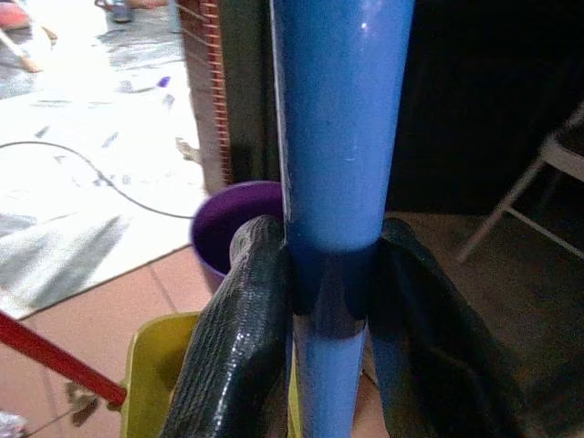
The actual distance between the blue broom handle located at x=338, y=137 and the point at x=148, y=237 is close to 44.2 inches.
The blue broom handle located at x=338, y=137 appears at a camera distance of 2.5 inches.
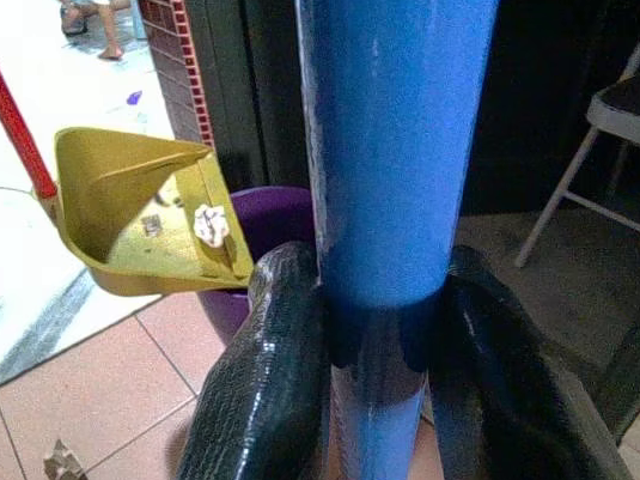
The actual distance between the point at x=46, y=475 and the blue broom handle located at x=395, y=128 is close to 39.5 inches.
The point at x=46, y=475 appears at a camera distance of 33.1 inches.
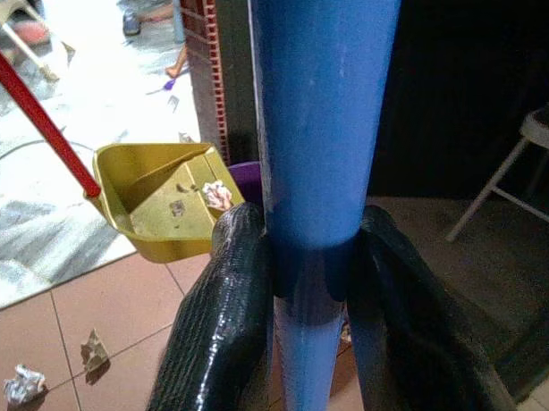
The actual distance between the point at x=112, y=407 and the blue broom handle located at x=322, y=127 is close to 35.8 inches.
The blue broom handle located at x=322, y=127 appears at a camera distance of 2.5 inches.
